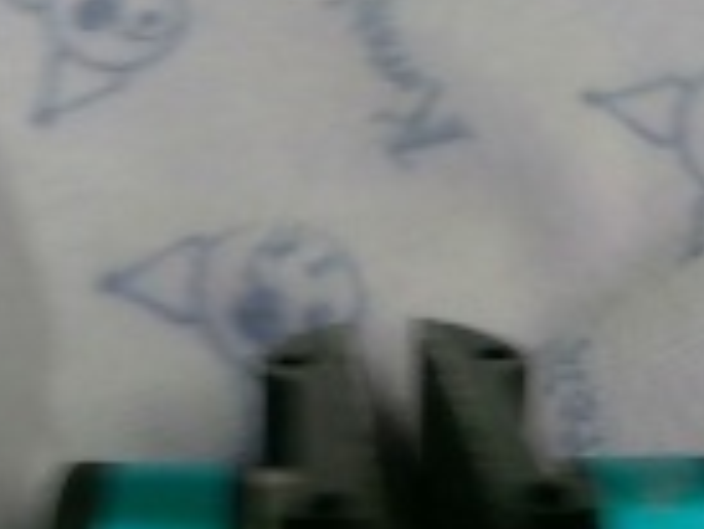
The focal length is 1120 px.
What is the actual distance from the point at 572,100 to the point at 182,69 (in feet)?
0.167

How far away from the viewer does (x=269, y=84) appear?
15.0 centimetres

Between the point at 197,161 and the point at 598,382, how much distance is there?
0.187 ft

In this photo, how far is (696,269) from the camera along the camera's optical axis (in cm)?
13.0

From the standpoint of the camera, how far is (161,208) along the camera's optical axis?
0.461ft

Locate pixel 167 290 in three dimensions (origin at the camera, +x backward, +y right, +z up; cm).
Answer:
(-13.7, -2.3, -0.3)

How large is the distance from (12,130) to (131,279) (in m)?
0.028

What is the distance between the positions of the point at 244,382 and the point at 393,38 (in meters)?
0.051

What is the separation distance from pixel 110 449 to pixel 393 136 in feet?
0.172

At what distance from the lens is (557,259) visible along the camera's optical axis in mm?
134

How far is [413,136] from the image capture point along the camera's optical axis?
14.3 centimetres

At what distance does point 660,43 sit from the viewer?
0.523 feet

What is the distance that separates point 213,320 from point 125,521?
2.05 inches

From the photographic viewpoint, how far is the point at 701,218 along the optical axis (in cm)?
13.8

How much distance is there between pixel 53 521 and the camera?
8.4 cm

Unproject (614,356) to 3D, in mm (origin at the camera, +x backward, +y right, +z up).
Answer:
(-125, 28, -10)

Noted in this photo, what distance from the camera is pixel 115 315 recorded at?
137mm

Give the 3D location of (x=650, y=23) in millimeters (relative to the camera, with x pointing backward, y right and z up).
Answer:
(-161, 41, 33)
